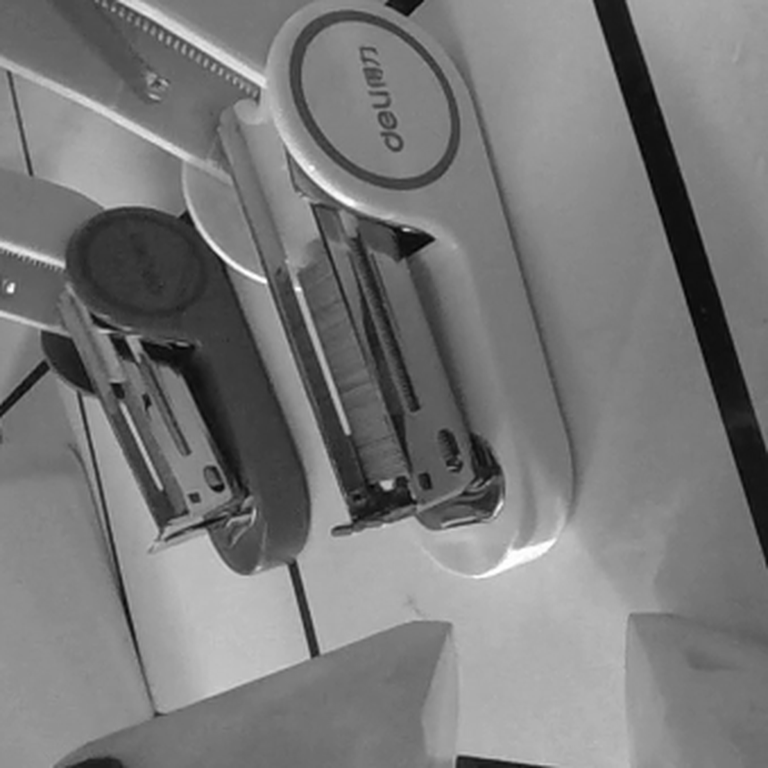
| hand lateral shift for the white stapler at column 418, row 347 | Left by 1.3 centimeters |
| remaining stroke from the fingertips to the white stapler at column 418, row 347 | 1.9 centimeters |
